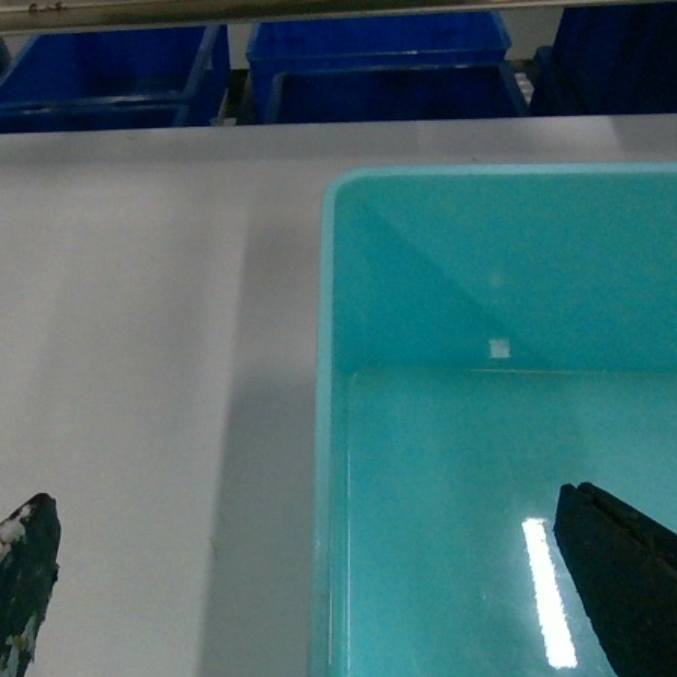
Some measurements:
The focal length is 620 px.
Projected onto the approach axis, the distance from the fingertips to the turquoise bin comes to 12.7 cm.
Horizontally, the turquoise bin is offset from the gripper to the right.
